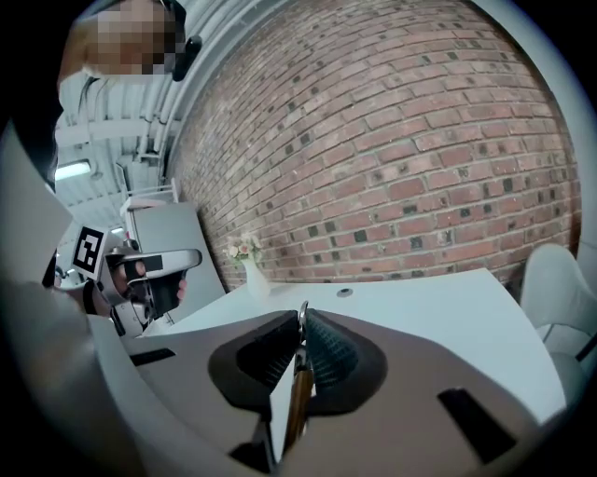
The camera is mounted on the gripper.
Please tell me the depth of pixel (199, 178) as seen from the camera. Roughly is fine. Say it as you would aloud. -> one hundred four centimetres
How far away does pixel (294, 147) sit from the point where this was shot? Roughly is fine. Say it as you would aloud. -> fifty-two centimetres
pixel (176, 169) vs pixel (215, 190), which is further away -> pixel (176, 169)
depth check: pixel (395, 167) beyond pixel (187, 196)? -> no
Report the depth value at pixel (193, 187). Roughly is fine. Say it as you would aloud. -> one hundred fourteen centimetres
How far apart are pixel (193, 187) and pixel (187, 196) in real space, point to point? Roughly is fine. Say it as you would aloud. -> twenty-seven centimetres
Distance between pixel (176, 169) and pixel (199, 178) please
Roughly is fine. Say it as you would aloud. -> eighty-nine centimetres
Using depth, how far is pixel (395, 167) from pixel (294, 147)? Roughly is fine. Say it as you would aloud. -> thirty-nine centimetres
